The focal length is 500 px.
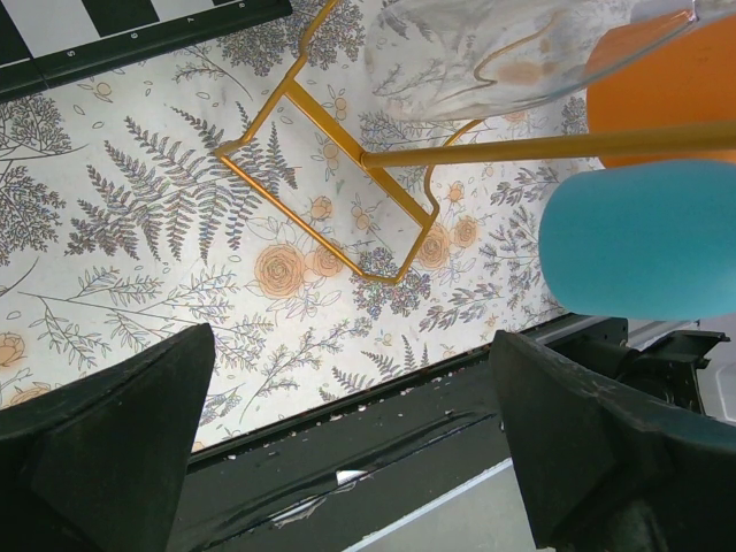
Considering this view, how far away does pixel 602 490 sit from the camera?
0.08m

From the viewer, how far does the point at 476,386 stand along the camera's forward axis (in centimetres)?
49.1

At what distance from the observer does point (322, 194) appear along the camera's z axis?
0.38 metres

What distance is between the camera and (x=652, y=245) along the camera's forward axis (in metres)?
0.22

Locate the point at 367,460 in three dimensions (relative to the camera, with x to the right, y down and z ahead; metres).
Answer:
(-0.001, 0.159, 0.424)

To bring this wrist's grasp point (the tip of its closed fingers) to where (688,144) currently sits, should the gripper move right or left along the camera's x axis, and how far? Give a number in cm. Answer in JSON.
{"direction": "right", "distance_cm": 12.4}

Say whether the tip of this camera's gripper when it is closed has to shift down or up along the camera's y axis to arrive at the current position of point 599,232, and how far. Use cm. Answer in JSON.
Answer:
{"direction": "up", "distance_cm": 4.1}

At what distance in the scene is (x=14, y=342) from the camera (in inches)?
10.86

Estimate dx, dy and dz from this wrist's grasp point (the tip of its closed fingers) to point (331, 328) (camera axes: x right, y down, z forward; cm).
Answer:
(-2.4, 2.1, 24.5)

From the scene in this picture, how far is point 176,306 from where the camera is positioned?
0.32 metres

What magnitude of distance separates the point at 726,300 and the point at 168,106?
1.042 ft

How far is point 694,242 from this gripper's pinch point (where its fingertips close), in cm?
15.5

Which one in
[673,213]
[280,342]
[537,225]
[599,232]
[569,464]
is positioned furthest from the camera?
[537,225]

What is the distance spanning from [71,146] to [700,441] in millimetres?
321

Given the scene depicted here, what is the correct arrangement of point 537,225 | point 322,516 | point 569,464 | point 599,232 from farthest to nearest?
point 537,225
point 322,516
point 599,232
point 569,464

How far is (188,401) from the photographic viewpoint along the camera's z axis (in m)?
0.13

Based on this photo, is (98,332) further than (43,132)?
Yes

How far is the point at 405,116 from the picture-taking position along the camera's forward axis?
1.309 feet

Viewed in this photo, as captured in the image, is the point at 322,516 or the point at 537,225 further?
the point at 537,225

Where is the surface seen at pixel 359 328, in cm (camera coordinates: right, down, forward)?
(-0.7, 4.3, 40.8)

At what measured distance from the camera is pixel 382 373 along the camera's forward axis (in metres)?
0.43

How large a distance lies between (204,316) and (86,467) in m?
0.26

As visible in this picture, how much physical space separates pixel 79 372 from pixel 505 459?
0.42 meters

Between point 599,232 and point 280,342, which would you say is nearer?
point 599,232

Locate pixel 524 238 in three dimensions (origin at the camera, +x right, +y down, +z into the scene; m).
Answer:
(0.162, -0.038, 0.512)

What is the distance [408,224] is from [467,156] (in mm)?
153

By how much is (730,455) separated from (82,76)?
31.7 centimetres
